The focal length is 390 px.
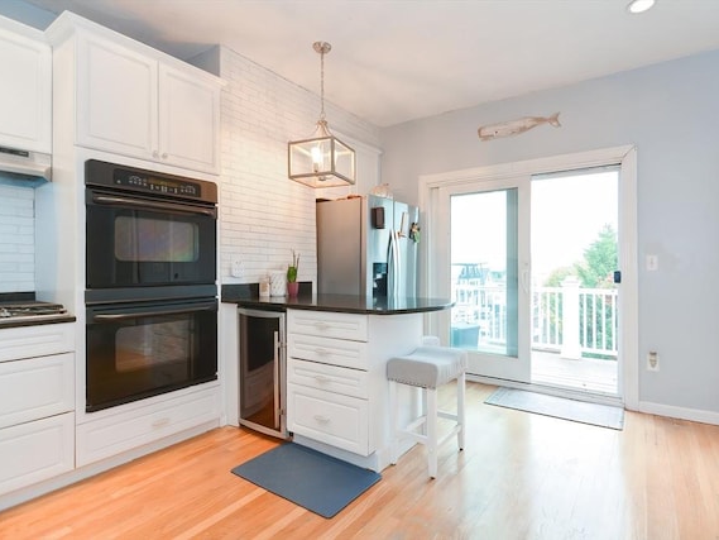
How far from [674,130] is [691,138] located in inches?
5.2

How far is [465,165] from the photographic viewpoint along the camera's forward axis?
12.8 ft

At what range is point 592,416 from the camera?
2.88 meters

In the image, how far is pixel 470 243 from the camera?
156 inches

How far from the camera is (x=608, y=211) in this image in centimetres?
448

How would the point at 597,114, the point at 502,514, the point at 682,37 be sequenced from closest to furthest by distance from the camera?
the point at 502,514 → the point at 682,37 → the point at 597,114

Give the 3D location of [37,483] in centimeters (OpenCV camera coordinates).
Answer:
(-156, 103, 195)

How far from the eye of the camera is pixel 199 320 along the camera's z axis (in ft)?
8.50

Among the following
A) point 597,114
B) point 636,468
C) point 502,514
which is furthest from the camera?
point 597,114

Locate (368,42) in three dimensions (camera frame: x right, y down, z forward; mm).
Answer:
(67, -1621, 2769)

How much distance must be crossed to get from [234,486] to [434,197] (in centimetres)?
323

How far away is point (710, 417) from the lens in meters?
2.71

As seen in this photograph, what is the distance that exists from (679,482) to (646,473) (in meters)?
0.14

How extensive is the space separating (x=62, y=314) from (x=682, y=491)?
3.28m

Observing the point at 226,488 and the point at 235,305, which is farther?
the point at 235,305

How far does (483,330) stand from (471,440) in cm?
161

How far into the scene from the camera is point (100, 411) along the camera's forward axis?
2.14 m

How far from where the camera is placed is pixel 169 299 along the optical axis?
243cm

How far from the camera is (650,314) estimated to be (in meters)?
2.95

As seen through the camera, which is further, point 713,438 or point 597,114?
point 597,114

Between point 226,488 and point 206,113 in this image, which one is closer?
point 226,488

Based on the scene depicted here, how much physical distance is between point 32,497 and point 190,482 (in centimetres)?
71

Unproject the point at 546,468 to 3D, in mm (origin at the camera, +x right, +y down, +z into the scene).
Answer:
(1054, 1115, 2140)
